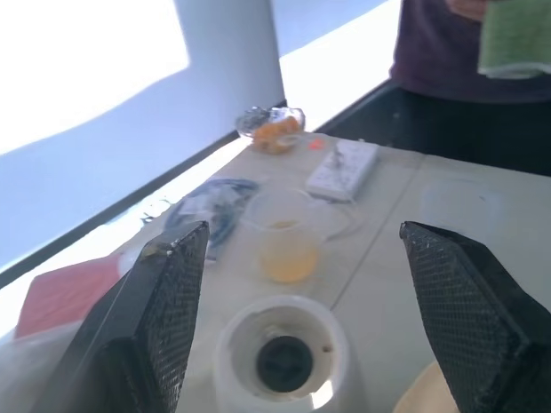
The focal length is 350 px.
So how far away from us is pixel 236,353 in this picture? 10.6 inches
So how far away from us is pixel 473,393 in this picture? 2.7 inches
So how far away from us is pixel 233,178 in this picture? 25.9 inches
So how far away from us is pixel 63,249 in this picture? 27.4 inches
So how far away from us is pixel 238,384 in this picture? 9.7 inches
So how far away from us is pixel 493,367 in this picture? 2.5 inches
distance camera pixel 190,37 31.3 inches
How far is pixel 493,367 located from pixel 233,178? 24.1 inches
